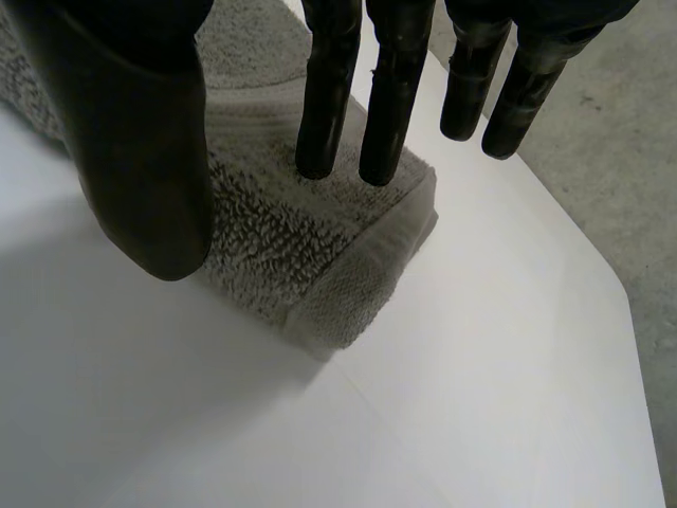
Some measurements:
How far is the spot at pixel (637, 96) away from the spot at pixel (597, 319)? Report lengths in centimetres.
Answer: 30.0 cm
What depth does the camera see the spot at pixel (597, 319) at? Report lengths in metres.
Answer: 0.404 m
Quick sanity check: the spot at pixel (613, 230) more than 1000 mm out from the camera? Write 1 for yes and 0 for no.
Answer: 0
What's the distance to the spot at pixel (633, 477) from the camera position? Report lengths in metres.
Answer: 0.278 m
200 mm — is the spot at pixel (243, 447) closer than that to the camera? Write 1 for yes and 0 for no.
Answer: 1
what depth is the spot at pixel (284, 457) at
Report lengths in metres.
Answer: 0.124 m
